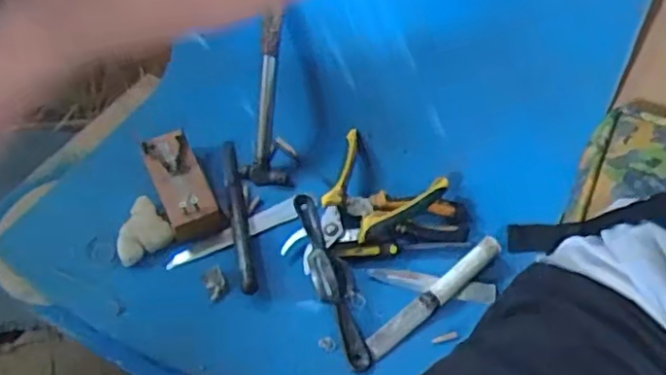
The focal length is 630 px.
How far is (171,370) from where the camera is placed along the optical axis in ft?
2.05

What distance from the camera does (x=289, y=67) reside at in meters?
0.72

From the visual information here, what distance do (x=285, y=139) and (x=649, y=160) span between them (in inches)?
15.87

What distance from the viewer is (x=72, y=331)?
653 millimetres

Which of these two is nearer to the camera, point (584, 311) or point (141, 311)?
point (584, 311)

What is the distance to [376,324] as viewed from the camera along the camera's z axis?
65.2 cm

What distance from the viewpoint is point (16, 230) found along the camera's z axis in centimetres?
70.7

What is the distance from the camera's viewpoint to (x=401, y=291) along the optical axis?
67.8 centimetres

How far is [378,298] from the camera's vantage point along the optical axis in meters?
0.67

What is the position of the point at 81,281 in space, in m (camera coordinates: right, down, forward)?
(-0.268, 0.100, 0.674)

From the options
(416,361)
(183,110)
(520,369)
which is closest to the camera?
(520,369)

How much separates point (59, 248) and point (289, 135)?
28.9cm

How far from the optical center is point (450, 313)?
26.26 inches

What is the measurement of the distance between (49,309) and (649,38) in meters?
0.65

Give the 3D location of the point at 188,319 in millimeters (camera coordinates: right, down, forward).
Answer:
(-149, 136, 655)

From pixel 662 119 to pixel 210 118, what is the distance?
1.657ft

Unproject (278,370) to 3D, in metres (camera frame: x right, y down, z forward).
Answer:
(-0.055, 0.182, 0.631)

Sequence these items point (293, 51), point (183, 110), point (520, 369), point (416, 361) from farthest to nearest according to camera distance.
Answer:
point (183, 110)
point (293, 51)
point (416, 361)
point (520, 369)

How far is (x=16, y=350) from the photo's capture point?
0.82 meters

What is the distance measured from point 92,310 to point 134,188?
0.15 meters

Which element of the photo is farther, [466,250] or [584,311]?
[466,250]

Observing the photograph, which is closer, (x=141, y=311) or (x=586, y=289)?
(x=586, y=289)

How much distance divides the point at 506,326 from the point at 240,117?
1.663 feet
